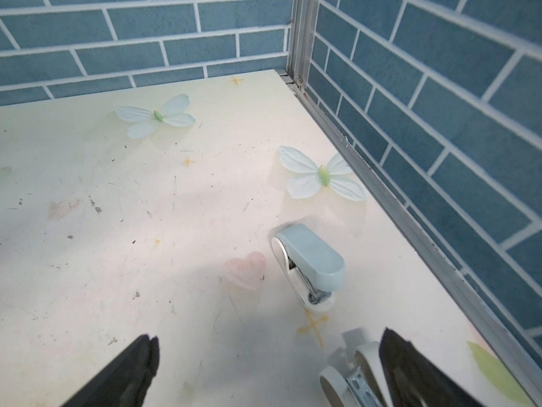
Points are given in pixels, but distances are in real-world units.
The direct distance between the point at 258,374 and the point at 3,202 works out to 29.7 cm.
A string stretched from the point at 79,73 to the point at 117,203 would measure 26.7 cm.
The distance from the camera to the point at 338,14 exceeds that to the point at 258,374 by 20.7 cm.
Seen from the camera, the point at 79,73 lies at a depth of 35.2 cm.
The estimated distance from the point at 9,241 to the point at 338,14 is 48.4 cm.
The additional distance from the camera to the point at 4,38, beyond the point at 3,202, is 7.9 cm.
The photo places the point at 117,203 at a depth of 23.1 cm.
